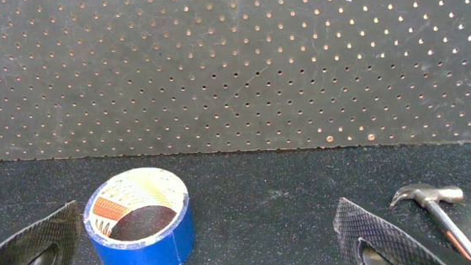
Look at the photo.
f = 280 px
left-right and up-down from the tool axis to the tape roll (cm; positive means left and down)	8.2, 16.4
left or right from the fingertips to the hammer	right
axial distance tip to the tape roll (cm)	14.7
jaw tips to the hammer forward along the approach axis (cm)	13.3
